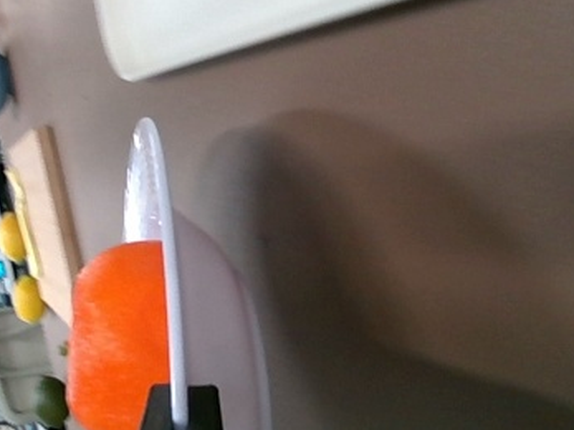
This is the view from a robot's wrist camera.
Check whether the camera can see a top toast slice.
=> no
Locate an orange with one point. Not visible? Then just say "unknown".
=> 118,338
